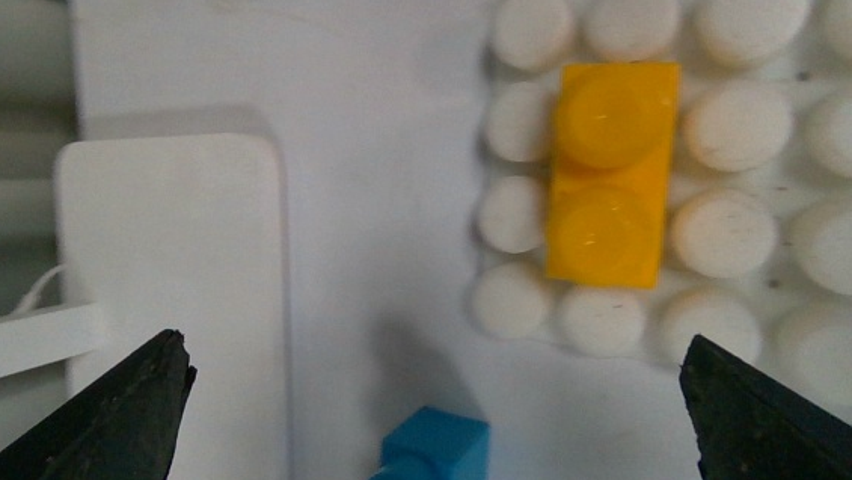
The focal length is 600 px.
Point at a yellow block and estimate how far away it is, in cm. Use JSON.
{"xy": [616, 115], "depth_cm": 19.3}
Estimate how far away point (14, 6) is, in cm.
39.1
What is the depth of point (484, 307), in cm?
26.2
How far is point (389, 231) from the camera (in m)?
0.29
